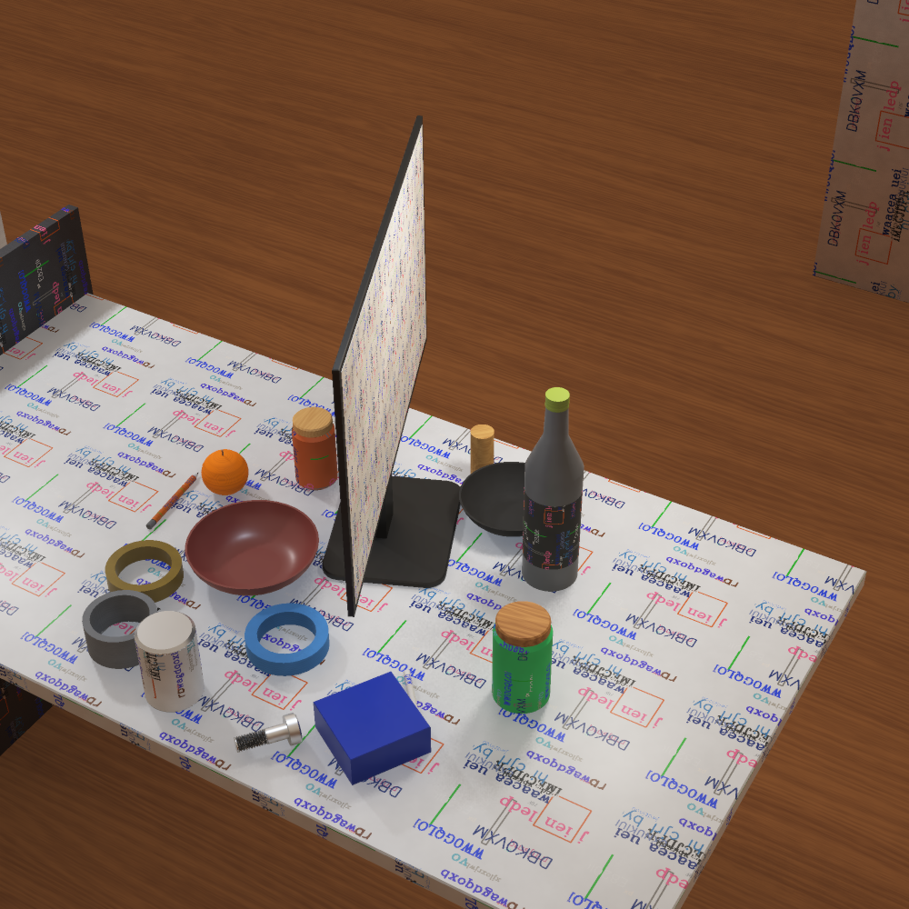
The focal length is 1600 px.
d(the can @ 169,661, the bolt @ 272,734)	0.5 ft.
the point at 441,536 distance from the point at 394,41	11.3 ft.
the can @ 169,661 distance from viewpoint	6.3 ft.
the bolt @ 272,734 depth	6.3 ft.
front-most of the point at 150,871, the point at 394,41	The point at 150,871.
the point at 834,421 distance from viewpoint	12.1 ft.
